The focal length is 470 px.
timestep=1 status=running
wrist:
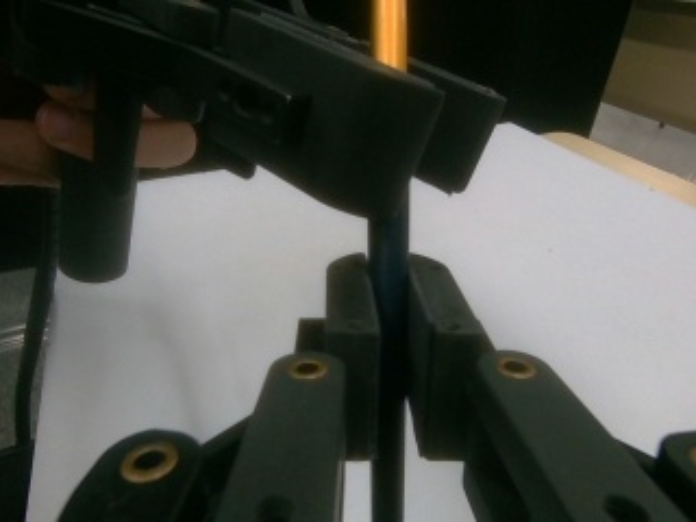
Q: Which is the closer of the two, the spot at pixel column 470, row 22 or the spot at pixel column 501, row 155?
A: The spot at pixel column 501, row 155.
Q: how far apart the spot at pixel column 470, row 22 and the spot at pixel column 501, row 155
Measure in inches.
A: Around 19 inches.
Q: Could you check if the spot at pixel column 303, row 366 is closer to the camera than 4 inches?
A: Yes.
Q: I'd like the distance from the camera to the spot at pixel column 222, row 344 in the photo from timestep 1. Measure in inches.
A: Around 10 inches.
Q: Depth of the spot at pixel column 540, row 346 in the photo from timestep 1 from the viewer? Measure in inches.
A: Around 10 inches.
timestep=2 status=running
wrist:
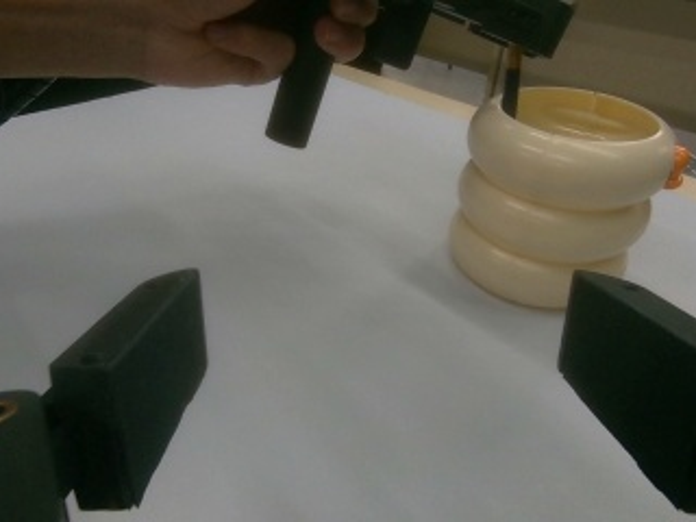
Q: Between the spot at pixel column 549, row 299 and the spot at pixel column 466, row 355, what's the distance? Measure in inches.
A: Around 2 inches.
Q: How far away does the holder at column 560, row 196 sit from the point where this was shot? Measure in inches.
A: Around 9 inches.
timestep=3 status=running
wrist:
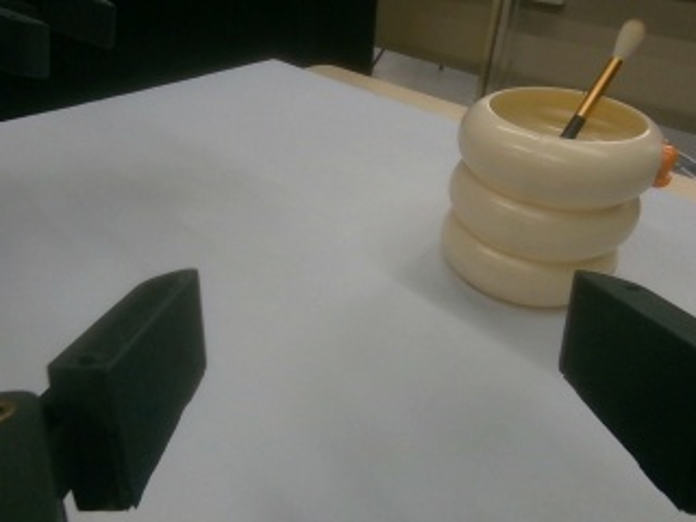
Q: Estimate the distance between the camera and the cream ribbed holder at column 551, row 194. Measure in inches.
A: Around 9 inches.
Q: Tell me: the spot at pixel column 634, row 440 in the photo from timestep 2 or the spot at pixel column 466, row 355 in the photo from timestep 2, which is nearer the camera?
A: The spot at pixel column 634, row 440 in the photo from timestep 2.
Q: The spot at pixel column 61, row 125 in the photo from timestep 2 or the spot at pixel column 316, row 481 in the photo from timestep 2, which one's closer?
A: The spot at pixel column 316, row 481 in the photo from timestep 2.
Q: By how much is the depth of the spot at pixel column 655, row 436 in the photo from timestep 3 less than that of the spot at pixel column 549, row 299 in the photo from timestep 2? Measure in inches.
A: 7 inches.
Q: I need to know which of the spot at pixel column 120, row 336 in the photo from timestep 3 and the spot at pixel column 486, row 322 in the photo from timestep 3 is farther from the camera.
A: The spot at pixel column 486, row 322 in the photo from timestep 3.
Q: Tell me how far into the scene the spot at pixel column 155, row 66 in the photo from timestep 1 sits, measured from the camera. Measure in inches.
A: Around 3 inches.
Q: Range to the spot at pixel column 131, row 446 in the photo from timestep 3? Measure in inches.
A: Around 3 inches.
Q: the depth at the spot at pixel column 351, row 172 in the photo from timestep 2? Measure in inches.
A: Around 15 inches.
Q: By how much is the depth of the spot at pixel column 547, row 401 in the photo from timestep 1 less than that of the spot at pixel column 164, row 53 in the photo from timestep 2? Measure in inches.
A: 6 inches.
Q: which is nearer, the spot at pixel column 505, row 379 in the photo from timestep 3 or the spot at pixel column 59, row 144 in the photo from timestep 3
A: The spot at pixel column 505, row 379 in the photo from timestep 3.
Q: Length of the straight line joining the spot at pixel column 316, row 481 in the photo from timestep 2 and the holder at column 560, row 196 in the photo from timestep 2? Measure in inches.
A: Around 7 inches.
